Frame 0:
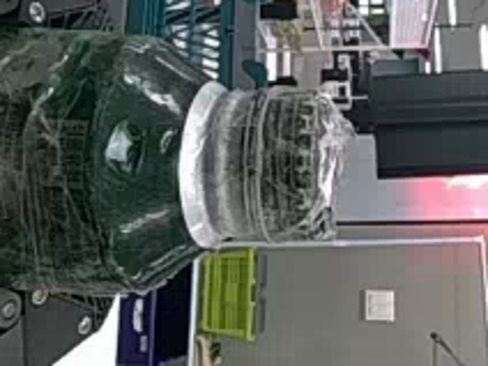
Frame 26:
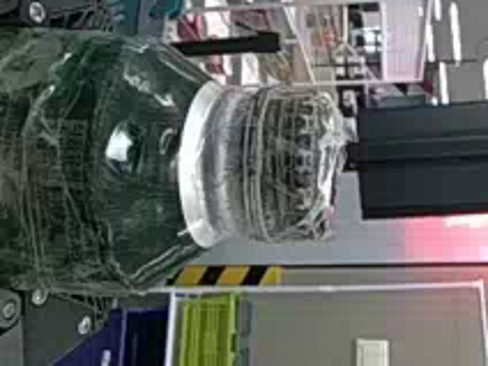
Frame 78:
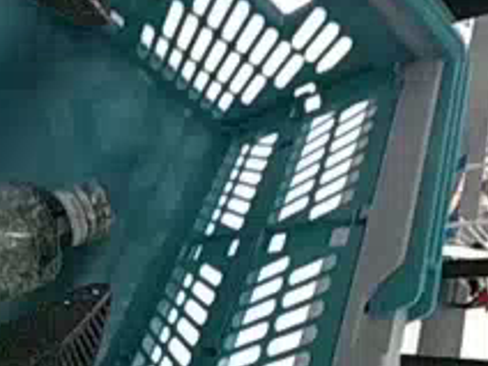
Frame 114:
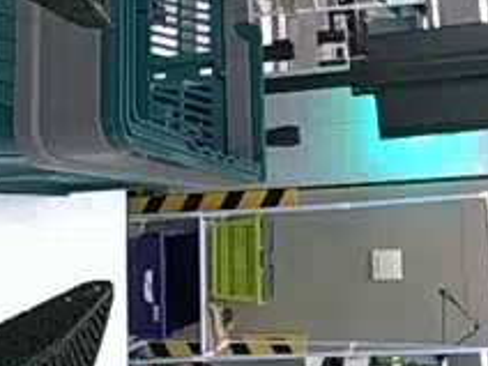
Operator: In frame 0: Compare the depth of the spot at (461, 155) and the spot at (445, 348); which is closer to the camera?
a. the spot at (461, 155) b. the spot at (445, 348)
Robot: a
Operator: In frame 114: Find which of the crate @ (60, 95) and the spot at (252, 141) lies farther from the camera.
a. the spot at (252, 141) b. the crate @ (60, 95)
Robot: a
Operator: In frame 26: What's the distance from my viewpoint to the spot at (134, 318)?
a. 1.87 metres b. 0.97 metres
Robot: a
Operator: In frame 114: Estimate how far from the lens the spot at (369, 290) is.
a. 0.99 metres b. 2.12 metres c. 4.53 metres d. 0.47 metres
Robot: b
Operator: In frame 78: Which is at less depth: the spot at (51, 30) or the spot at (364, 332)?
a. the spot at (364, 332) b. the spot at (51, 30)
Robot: a
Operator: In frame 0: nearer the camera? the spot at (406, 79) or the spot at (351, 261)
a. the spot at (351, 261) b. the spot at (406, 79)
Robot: b
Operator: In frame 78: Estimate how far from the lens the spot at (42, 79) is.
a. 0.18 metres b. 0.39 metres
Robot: b
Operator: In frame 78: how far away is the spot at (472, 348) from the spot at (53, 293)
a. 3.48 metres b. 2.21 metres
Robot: b
